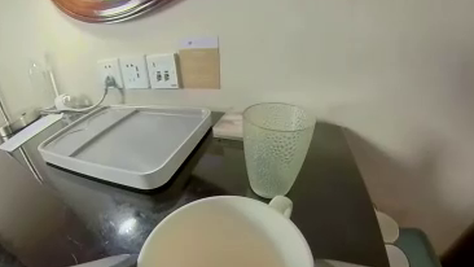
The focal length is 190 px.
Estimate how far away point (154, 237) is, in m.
0.102
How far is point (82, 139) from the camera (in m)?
0.349
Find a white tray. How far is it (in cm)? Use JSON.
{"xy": [132, 147], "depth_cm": 32.4}
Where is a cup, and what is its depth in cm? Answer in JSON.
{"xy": [272, 171], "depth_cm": 20.1}
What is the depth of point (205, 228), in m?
0.112
